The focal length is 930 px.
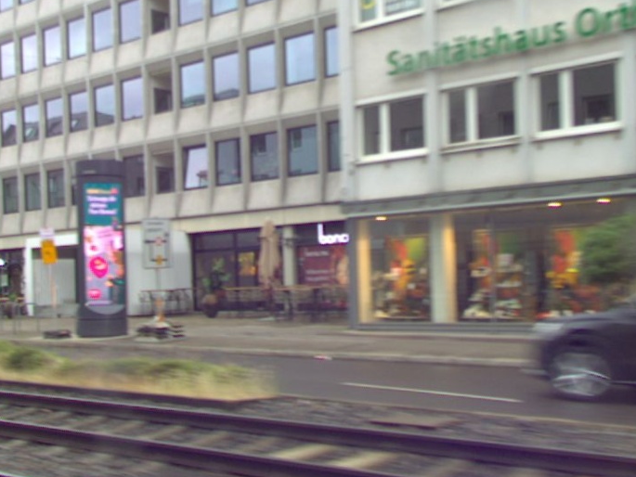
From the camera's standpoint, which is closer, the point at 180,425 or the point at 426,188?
the point at 180,425

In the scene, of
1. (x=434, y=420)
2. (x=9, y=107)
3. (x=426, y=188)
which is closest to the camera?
(x=434, y=420)

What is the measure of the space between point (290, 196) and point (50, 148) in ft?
49.3

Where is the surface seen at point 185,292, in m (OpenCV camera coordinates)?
(-5.24, 2.09, 36.14)

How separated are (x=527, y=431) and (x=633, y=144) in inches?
481

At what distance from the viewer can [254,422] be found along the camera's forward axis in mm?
9868

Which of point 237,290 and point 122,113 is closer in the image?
point 237,290

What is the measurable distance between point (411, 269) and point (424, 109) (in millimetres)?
5559

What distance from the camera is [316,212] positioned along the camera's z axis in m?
33.6

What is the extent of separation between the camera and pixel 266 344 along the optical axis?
2175cm

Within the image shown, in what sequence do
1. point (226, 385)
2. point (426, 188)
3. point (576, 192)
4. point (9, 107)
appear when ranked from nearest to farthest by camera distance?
point (226, 385) → point (576, 192) → point (426, 188) → point (9, 107)

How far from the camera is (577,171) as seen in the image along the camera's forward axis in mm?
20327

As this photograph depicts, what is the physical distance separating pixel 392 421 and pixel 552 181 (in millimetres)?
12239

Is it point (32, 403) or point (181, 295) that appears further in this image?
point (181, 295)

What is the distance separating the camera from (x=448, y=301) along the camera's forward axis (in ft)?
73.2

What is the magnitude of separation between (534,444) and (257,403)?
347cm

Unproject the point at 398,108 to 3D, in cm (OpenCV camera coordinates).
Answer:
(217, -345, 2566)

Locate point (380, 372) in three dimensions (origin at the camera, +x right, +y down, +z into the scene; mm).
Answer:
(1061, 2272, 16109)

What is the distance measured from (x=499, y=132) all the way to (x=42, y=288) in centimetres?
2250

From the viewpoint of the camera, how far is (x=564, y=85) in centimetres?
2065

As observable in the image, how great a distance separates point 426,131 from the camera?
2268 cm

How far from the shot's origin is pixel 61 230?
1686 inches

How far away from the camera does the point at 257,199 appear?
116 feet
